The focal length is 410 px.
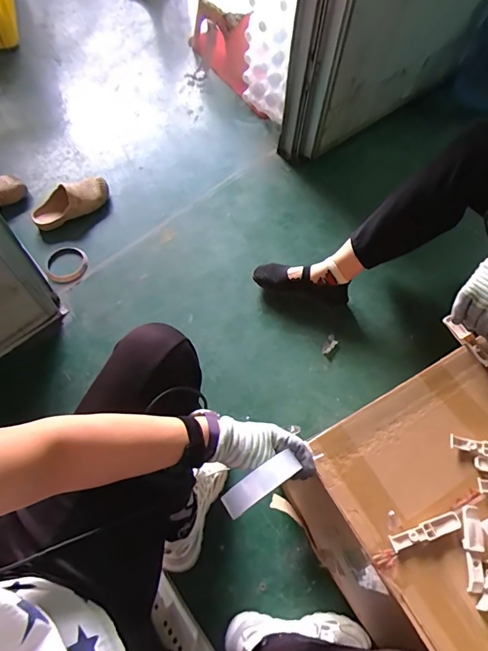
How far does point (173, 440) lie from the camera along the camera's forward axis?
49.8cm

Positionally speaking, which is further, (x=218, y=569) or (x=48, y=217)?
(x=48, y=217)

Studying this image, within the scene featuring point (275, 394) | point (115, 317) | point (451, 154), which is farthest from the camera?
point (115, 317)

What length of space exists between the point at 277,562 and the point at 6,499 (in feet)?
2.078

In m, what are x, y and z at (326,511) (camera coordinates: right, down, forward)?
(0.162, 0.364, 0.801)

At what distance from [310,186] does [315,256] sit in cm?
24.7

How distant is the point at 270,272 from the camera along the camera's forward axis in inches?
43.71

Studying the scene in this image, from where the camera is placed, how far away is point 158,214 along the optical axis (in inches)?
51.25

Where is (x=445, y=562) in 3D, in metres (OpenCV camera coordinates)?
(0.265, 0.312, 0.539)

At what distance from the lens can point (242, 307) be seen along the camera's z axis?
1089mm

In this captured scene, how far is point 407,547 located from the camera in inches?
21.22

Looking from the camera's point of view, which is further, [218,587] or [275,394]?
[275,394]

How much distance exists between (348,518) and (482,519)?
0.180 metres

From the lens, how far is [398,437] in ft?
2.004

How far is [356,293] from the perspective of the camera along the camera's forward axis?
44.53 inches

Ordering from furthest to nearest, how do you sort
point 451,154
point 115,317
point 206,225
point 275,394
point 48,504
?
point 206,225
point 115,317
point 275,394
point 451,154
point 48,504

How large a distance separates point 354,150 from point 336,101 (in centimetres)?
17.6

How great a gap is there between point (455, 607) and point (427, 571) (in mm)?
48

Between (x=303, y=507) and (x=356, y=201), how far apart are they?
2.842ft

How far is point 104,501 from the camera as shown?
0.519 meters

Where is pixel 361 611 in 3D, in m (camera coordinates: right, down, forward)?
(0.202, 0.493, 0.708)

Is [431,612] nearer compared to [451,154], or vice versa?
[431,612]

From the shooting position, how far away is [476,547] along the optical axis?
1.740ft
